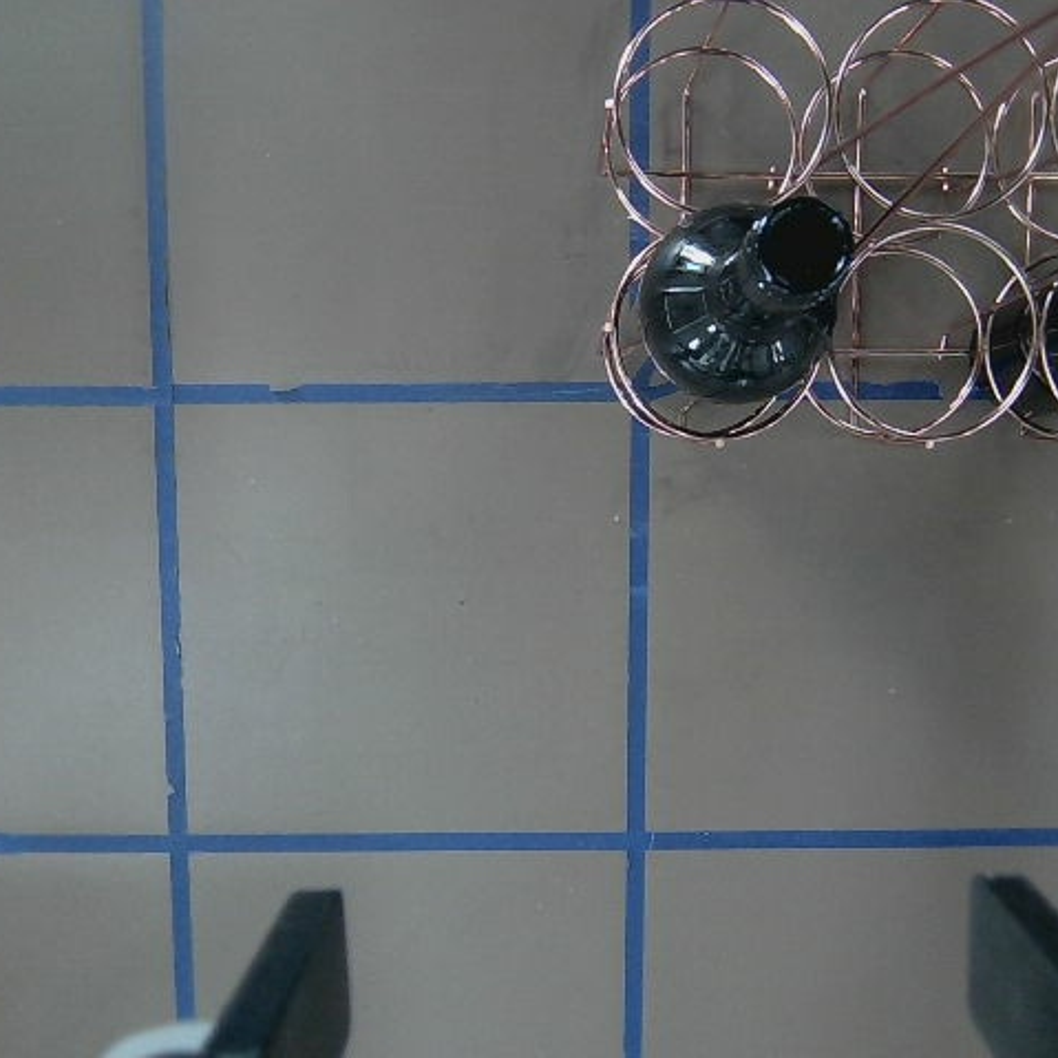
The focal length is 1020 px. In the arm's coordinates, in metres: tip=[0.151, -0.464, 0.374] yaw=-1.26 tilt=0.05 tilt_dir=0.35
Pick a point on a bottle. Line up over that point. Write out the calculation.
Bottle: pixel (769, 334)
Spot straight below the gripper: (602, 605)
Error right in the picture ≈ 0.055 m
Error up in the picture ≈ 0.115 m
Picture right, in the arm's axes = (cos(yaw), sin(yaw)) = (cos(-1.26), sin(-1.26)) = (0.306, -0.952)
Picture up, in the arm's axes = (-sin(yaw), cos(yaw)) = (0.952, 0.306)
Move = error right × picture right + error up × picture up = 0.055 × (0.306, -0.952) + 0.115 × (0.952, 0.306) = (0.126, -0.017) m
Target = tip + move = (0.151, -0.464) + (0.126, -0.017) = (0.277, -0.481) m
Length of the move = √(0.126² + (-0.017)²) = 0.127 m
Lined up before the move (within 0.02 m)? 0.127 ≥ 0.02, so no
